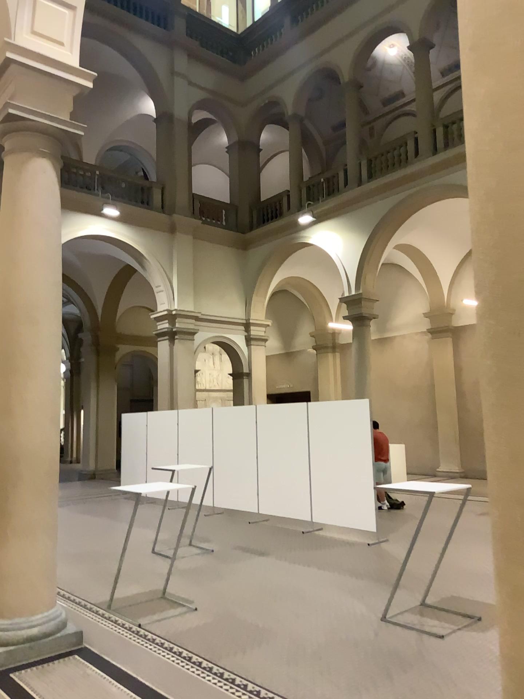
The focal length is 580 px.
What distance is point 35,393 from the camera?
15.0ft

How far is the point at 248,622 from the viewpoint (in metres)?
4.68

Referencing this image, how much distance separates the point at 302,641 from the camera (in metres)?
4.34

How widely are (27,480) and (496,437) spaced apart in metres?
3.91

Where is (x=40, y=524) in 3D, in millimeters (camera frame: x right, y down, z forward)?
(-1707, 1414, 4504)

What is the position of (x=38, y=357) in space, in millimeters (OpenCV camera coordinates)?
(-1773, 125, 4621)

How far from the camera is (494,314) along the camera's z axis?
1.48 meters

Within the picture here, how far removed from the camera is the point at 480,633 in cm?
441

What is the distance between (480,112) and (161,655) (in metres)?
4.01

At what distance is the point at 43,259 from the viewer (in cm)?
480

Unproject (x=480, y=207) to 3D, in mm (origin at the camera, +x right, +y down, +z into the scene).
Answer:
(595, -365, 1575)

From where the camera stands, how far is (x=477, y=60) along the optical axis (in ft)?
5.23

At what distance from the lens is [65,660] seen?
4.07m

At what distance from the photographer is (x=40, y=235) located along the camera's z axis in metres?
4.81

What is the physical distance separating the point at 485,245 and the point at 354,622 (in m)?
4.03
